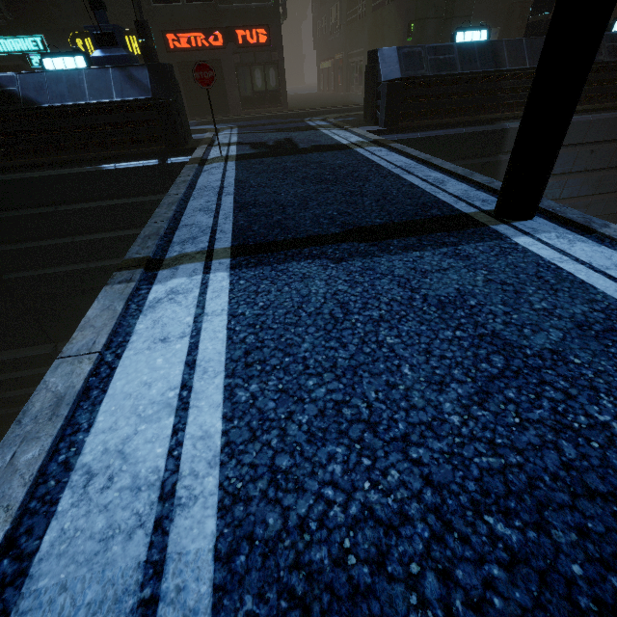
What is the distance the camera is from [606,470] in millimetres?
1298

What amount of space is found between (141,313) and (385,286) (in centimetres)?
198

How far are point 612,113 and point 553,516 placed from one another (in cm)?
1502

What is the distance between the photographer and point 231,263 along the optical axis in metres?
3.01

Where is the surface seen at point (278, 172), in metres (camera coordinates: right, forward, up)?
(-0.58, 5.93, 2.62)

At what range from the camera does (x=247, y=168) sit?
6367mm

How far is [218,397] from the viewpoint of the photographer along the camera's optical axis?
1.73 meters

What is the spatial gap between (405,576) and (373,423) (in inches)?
23.2

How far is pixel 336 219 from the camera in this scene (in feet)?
12.4

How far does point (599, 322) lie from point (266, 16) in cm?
2062

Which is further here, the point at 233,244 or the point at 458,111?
the point at 458,111

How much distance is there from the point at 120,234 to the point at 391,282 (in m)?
9.89

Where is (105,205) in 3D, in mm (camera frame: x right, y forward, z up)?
(-5987, 9102, 3029)

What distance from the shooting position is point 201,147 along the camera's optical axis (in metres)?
8.71

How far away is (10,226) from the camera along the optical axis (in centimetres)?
896

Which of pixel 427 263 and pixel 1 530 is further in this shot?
pixel 427 263

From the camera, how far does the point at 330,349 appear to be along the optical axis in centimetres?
198

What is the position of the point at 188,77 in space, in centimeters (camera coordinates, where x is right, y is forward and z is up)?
(-646, 1659, 1242)

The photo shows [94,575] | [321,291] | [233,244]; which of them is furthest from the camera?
[233,244]

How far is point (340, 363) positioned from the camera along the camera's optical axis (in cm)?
187

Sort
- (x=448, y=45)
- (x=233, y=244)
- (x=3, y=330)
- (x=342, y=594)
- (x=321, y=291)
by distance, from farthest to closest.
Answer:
(x=3, y=330) → (x=448, y=45) → (x=233, y=244) → (x=321, y=291) → (x=342, y=594)

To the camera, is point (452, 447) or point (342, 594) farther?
point (452, 447)

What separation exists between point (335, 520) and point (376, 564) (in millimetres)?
194
